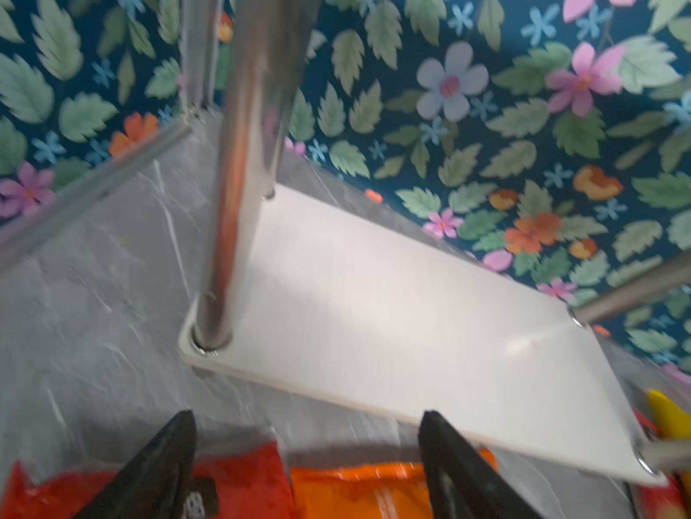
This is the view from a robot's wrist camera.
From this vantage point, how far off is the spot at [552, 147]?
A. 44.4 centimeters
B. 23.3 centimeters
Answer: A
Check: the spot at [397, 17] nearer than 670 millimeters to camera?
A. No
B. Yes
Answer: B
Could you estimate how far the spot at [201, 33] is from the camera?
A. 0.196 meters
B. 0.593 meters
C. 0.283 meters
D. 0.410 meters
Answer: D
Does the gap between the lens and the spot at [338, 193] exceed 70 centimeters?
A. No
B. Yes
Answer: A
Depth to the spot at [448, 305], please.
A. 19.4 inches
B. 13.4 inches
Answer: B
